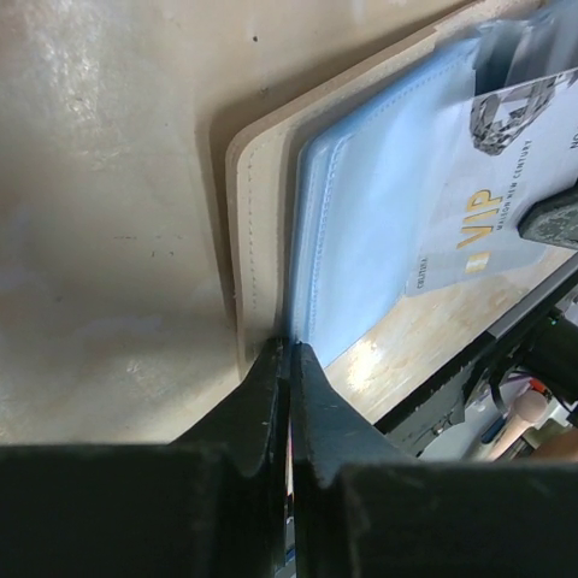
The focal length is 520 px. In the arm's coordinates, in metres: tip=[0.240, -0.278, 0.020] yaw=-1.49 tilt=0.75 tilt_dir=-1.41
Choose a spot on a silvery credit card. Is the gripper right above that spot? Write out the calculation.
Silvery credit card: at (525, 137)
Going straight down, the gripper lands at: (269, 340)
Offset right in the picture ≈ 0.076 m
Offset up in the picture ≈ 0.047 m
Picture right, in the arm's axes = (cos(yaw), sin(yaw)) = (cos(-1.49), sin(-1.49)) = (0.081, -0.997)
Picture up, in the arm's axes = (-sin(yaw), cos(yaw)) = (0.997, 0.081)
Move = offset right · picture right + offset up · picture up = 0.076 · (0.081, -0.997) + 0.047 · (0.997, 0.081) = (0.053, -0.072) m
Goal = tip + move = (0.240, -0.278) + (0.053, -0.072) = (0.293, -0.350) m
Length of the move = √(0.053² + (-0.072)²) = 0.089 m
Lined up (within 0.02 m)? 0.089 ≥ 0.02, so no
